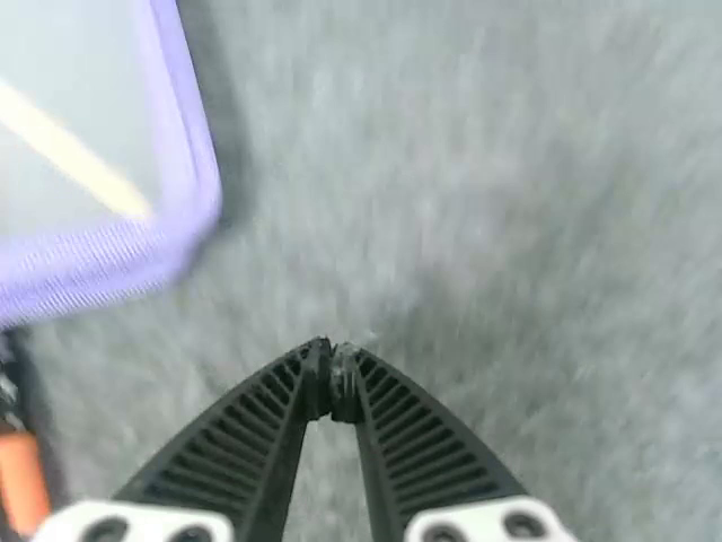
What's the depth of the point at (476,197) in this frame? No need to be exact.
20cm.

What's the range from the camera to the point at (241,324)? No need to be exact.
18cm.

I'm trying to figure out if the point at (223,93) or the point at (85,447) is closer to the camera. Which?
The point at (85,447).

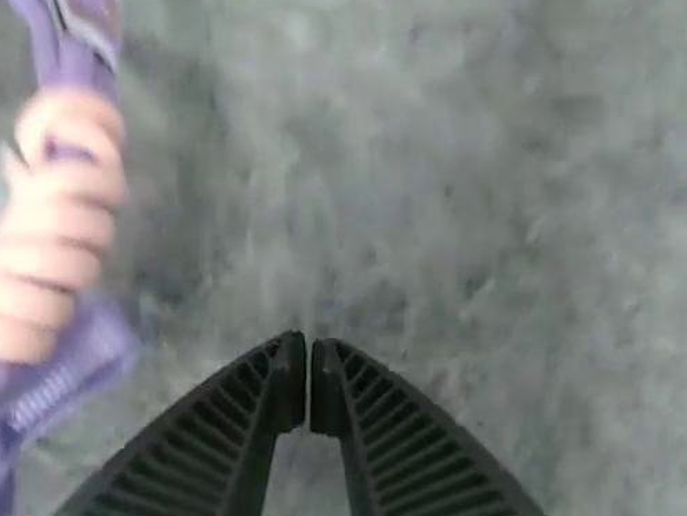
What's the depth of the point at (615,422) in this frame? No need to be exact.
14cm.

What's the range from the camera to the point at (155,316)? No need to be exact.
14cm.

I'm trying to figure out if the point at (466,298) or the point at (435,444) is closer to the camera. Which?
The point at (435,444).

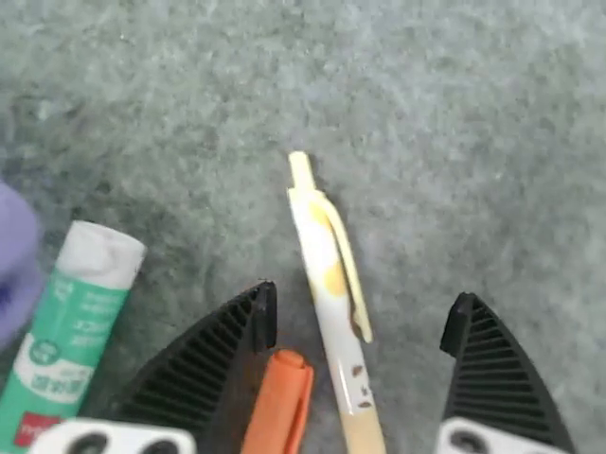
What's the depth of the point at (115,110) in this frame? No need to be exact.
14cm.

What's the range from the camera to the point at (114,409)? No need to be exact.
8cm.

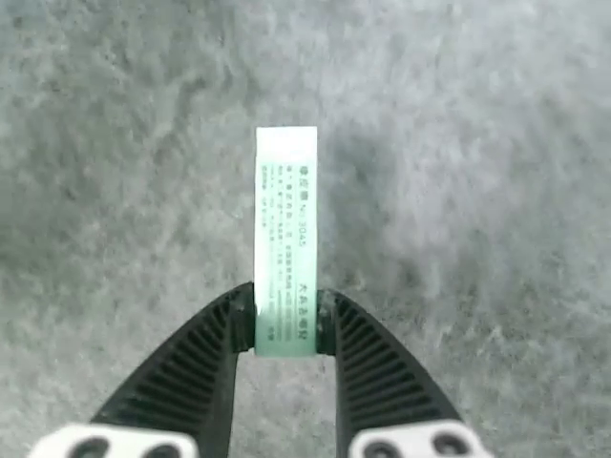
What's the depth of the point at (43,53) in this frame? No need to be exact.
16cm.

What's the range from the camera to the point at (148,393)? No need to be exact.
9cm.

